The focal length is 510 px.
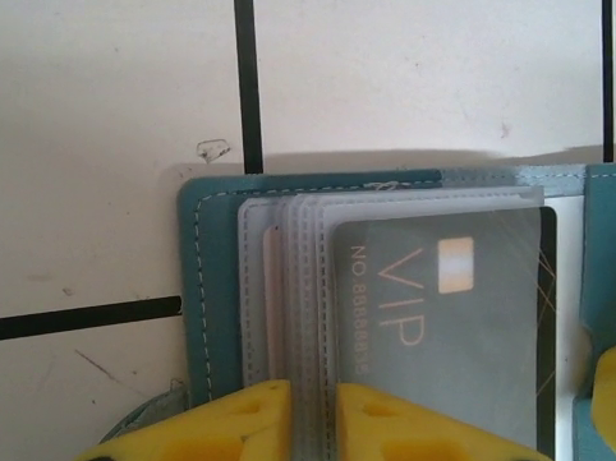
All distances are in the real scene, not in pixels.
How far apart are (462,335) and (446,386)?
0.43 inches

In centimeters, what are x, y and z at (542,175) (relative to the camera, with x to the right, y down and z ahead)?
(5.8, -1.4, 12.5)

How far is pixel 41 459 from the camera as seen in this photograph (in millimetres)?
93

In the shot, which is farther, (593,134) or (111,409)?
(593,134)

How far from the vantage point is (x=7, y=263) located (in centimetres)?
8.8

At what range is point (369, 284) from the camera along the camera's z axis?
96mm

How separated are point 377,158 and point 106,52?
5.9 centimetres

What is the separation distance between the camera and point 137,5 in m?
0.093

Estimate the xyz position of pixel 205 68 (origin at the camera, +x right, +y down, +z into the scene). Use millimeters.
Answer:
(-20, -32, 98)

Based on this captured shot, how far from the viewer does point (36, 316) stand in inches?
3.57

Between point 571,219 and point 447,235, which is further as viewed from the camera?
point 571,219

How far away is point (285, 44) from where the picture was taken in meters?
0.103

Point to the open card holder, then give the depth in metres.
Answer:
(210, 284), 0.099 metres

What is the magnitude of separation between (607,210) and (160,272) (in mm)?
112

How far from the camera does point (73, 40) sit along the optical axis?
0.089 m

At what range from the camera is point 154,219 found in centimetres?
9.7

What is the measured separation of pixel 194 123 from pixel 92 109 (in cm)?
1.9

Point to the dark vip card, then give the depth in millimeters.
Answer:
[450, 322], 102 millimeters

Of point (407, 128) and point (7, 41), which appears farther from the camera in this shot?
point (407, 128)

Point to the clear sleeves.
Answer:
(309, 298)
